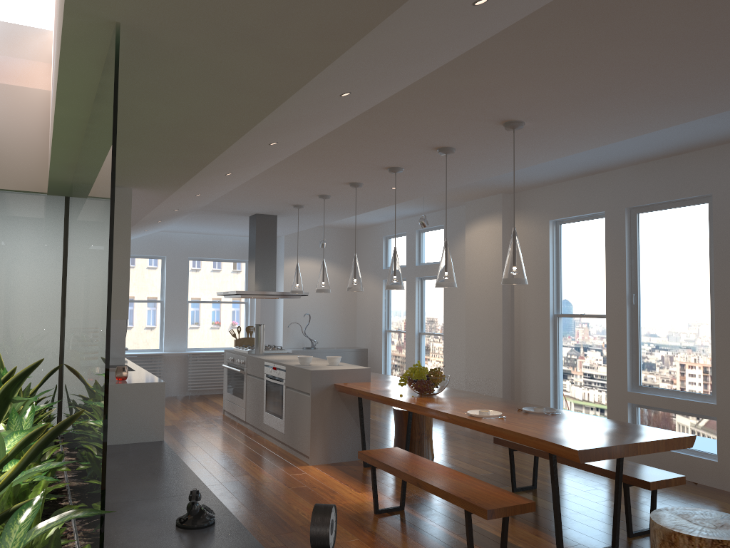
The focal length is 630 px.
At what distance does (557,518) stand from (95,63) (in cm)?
313

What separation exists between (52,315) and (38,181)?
1.07 metres

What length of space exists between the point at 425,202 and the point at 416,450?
10.7ft

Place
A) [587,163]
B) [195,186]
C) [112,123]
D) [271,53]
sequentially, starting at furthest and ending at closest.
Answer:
[587,163], [195,186], [271,53], [112,123]

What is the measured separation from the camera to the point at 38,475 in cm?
261

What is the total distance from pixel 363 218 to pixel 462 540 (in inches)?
240

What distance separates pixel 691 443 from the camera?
11.3 feet

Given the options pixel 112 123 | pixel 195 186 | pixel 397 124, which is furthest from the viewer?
pixel 195 186

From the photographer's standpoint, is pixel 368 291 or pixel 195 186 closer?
pixel 195 186

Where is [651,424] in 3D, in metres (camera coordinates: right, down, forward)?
(2.54, 1.33, 5.59)

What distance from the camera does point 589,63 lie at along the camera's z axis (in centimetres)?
293

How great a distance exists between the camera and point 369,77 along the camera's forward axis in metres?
2.74

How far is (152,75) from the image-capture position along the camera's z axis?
2.42 m

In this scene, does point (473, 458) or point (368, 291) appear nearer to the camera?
point (473, 458)

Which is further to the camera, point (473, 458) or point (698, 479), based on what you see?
point (473, 458)

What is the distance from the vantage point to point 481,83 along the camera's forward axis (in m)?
3.21

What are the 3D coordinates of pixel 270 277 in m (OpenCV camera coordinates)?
(-1.16, 0.04, 7.77)

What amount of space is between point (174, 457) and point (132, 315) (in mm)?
5867

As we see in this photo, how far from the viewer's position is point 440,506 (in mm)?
4429

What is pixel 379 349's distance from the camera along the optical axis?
990 centimetres

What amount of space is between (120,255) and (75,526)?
7.55 feet

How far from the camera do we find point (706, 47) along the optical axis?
8.98ft

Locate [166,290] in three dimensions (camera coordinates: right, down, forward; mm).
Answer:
(-3068, 259, 9768)
